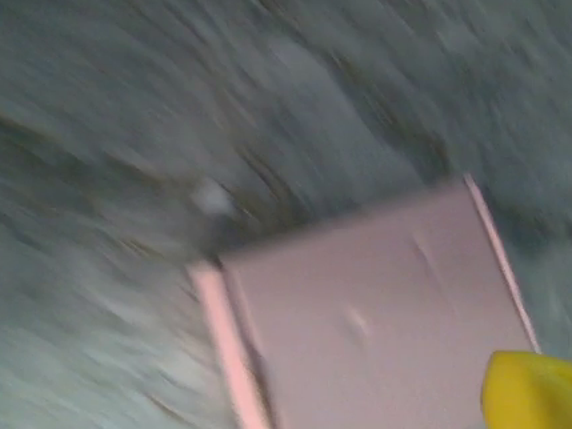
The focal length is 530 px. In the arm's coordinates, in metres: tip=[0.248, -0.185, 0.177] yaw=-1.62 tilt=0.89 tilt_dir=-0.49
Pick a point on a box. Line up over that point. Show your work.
Box: at (379, 348)
Going straight down, the gripper lands at: (44, 373)
Error right in the picture ≈ 0.165 m
Error up in the picture ≈ 0.013 m
Picture right, in the arm's axes = (cos(yaw), sin(yaw)) = (cos(-1.62), sin(-1.62)) = (-0.049, -0.999)
Picture up, in the arm's axes = (-sin(yaw), cos(yaw)) = (0.999, -0.049)
Move = error right × picture right + error up × picture up = 0.165 × (-0.049, -0.999) + 0.013 × (0.999, -0.049) = (0.005, -0.165) m
New position = tip + move = (0.248, -0.185) + (0.005, -0.165) = (0.253, -0.350) m
Distance to move = √(0.005² + (-0.165)²) = 0.165 m
Lined up to begin with (within 0.02 m)? 0.165 ≥ 0.02, so no
